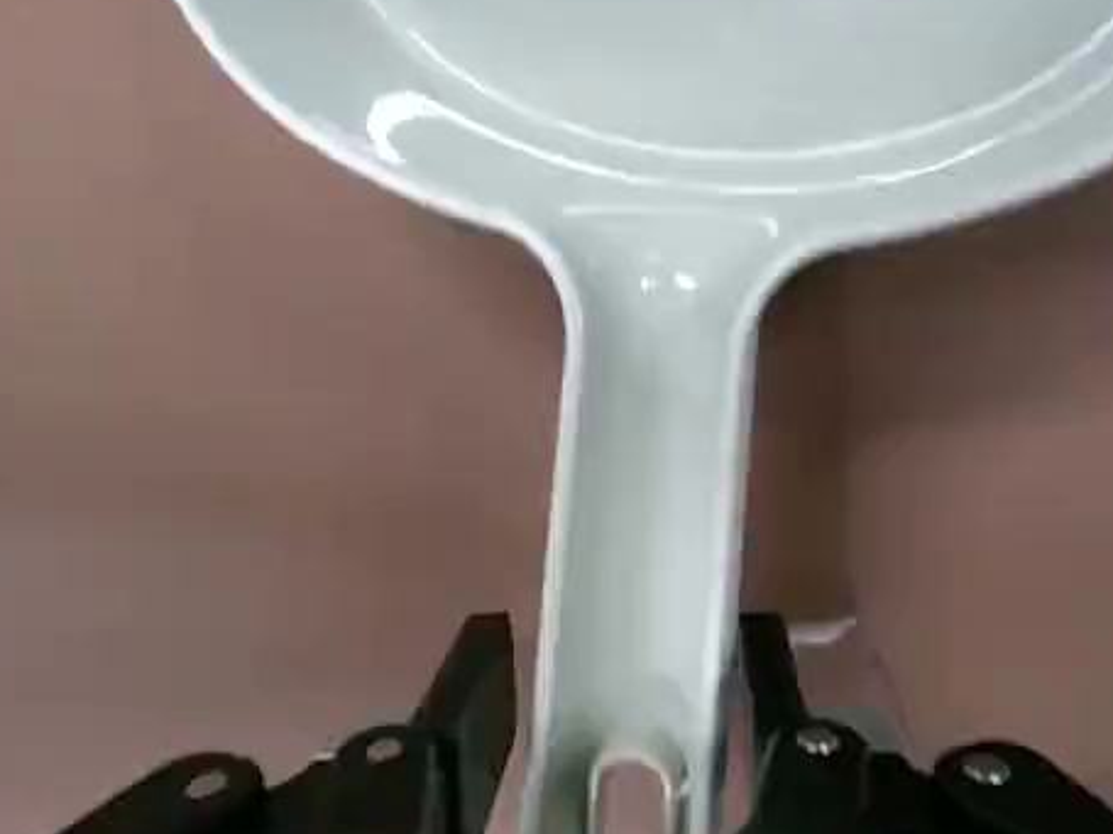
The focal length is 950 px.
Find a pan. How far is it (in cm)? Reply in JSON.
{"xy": [698, 11], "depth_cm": 20.6}
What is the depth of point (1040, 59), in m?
0.19
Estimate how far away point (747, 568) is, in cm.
22.1
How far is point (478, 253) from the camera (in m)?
0.22
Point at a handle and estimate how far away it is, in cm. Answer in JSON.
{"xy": [666, 292], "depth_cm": 15.8}
